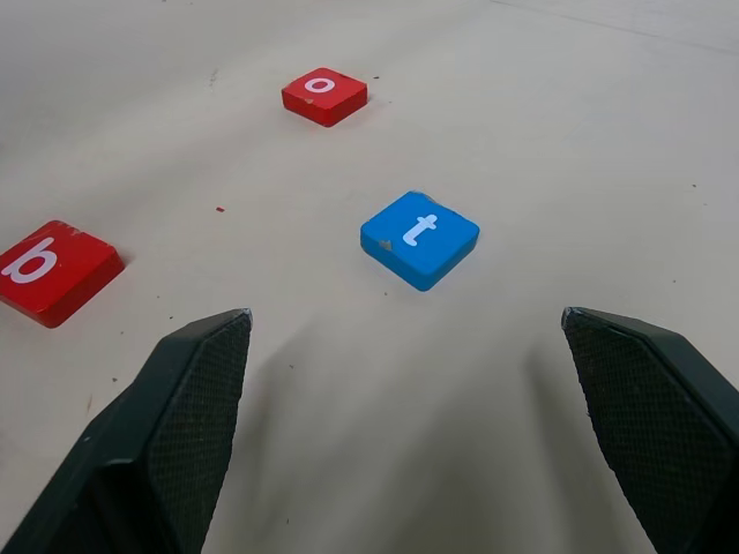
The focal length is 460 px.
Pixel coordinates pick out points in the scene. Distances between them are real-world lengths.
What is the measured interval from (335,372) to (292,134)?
11.7 cm

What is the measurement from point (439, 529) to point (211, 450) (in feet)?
0.172

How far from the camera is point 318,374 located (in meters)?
0.120

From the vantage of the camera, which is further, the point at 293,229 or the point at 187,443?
the point at 293,229

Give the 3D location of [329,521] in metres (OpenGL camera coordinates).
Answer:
(-0.007, -0.053, -0.097)

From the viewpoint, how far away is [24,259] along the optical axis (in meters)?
0.141

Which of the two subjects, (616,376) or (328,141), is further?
(328,141)

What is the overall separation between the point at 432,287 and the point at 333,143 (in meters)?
0.085

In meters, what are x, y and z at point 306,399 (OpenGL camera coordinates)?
(-0.014, -0.031, -0.115)

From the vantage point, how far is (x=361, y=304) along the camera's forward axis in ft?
0.445

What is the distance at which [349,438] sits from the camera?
10.9 centimetres

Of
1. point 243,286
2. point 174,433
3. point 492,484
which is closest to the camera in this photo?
point 174,433

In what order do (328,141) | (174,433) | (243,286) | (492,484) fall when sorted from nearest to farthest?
(174,433) < (492,484) < (243,286) < (328,141)

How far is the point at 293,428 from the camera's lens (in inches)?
4.34

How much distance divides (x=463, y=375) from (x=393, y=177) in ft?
0.286

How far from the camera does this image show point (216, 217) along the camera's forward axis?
0.160m

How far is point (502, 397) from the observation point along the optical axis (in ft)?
0.381

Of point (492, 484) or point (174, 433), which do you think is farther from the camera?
point (492, 484)

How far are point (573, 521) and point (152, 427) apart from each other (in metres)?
0.087

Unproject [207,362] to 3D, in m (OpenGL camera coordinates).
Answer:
(-0.026, -0.014, -0.075)

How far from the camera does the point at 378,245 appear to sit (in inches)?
5.66

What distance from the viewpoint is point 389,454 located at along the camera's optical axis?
0.107m

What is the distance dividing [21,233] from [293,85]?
125 millimetres
